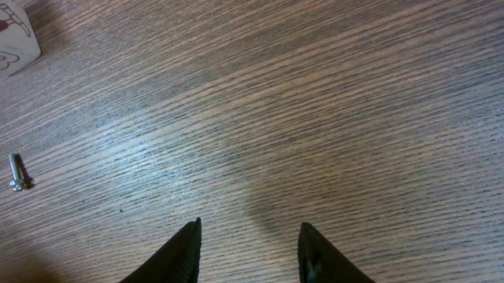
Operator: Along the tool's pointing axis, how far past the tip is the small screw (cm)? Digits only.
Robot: 5.2
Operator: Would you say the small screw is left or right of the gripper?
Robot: left
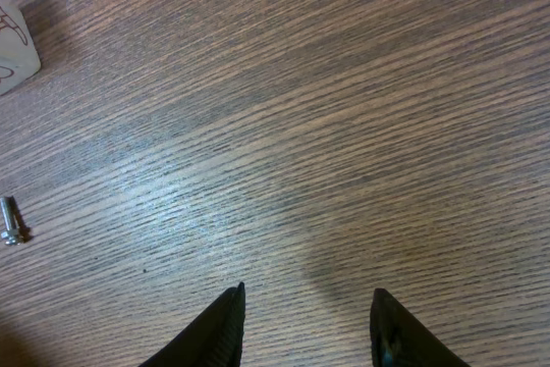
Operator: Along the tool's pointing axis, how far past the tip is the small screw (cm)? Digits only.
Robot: 5.1
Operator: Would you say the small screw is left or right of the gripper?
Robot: left
